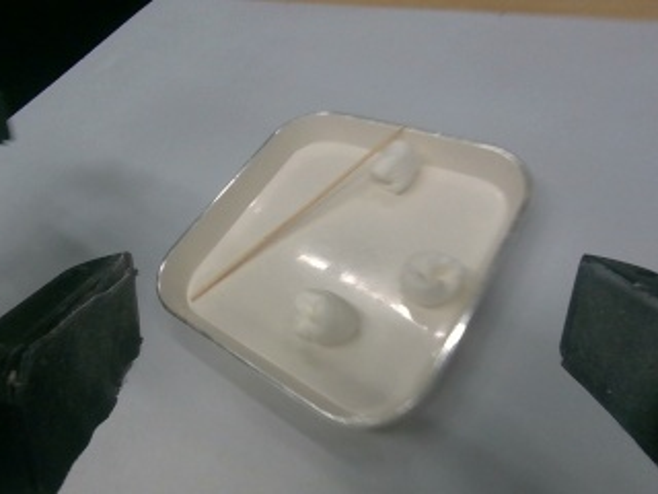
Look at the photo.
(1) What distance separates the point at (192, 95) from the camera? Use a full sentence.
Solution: In this image, the depth of the point at (192, 95) is roughly 14.3 inches.
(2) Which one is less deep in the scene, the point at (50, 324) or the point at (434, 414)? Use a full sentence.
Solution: The point at (50, 324) and the point at (434, 414) differ in depth, and the closer of them is the point at (50, 324).
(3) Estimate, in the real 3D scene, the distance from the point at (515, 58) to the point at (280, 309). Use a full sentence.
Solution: distance from the point at (515, 58) to the point at (280, 309) is roughly 8.5 inches
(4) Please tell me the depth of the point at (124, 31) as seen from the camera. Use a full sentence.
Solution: From the viewpoint of this photo, the point at (124, 31) is 19.1 inches away.
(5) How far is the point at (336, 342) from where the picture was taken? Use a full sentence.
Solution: Seen from the camera, the point at (336, 342) lies at a depth of 7.8 inches.
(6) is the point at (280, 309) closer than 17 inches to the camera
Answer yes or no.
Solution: yes
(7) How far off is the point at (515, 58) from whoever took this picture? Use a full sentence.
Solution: The photo places the point at (515, 58) at a depth of 11.3 inches.
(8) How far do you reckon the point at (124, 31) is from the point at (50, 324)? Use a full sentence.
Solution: The Euclidean distance from the point at (124, 31) to the point at (50, 324) measures 20.7 inches.
